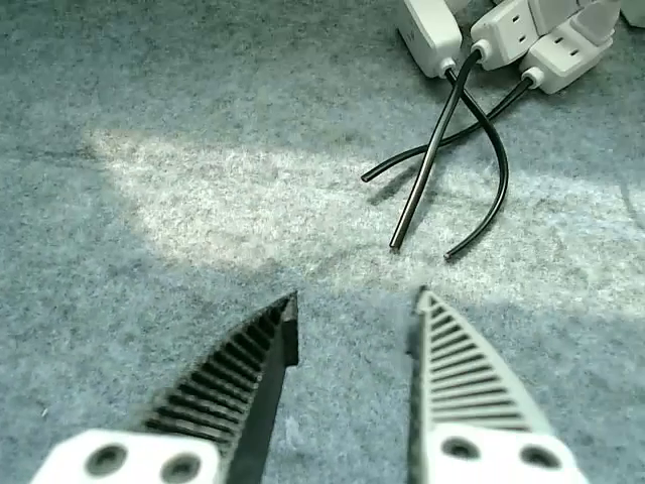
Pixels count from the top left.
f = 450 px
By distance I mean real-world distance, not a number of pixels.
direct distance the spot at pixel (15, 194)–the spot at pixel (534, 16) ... 0.295 m.
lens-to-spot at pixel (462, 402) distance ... 0.086 m.
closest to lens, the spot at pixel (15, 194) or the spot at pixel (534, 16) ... The spot at pixel (15, 194).
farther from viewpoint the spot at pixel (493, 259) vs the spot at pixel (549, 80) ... The spot at pixel (549, 80).
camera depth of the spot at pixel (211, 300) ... 0.202 m.
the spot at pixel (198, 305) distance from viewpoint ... 0.201 m.
